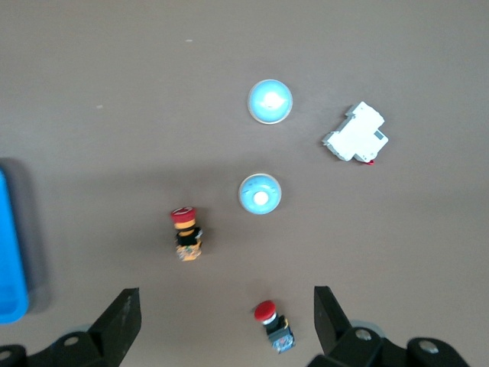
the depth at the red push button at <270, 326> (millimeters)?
474 mm.
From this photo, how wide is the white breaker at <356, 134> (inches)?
3.2 in.
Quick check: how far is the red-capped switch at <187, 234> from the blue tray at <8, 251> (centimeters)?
27.6 cm.
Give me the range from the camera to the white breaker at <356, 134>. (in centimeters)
41.5 cm.
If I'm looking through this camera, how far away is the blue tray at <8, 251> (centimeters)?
45.0 cm.
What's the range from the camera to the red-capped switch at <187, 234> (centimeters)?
45.2 cm.
